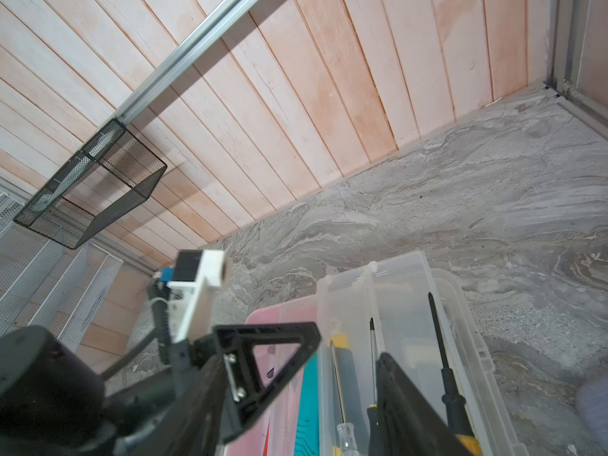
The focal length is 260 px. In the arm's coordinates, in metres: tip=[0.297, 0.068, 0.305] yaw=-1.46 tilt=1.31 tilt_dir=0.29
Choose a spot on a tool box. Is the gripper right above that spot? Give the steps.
Tool box: at (382, 290)
Going straight down, the gripper lands at: (449, 447)
Gap right in the picture: about 0.001 m
Gap up in the picture: about 0.117 m
Picture right, in the arm's axes = (cos(yaw), sin(yaw)) = (cos(-1.46), sin(-1.46)) = (0.111, -0.994)
Picture up, in the arm's axes = (-sin(yaw), cos(yaw)) = (0.994, 0.111)
Move = gap right * picture right + gap up * picture up = 0.001 * (0.111, -0.994) + 0.117 * (0.994, 0.111) = (0.116, 0.012) m
Goal = tip + move = (0.297, 0.068) + (0.116, 0.012) = (0.413, 0.080) m
Length of the move = sqrt(0.116^2 + 0.012^2) = 0.117 m
Lined up (within 0.02 m)? 0.117 >= 0.02, so no
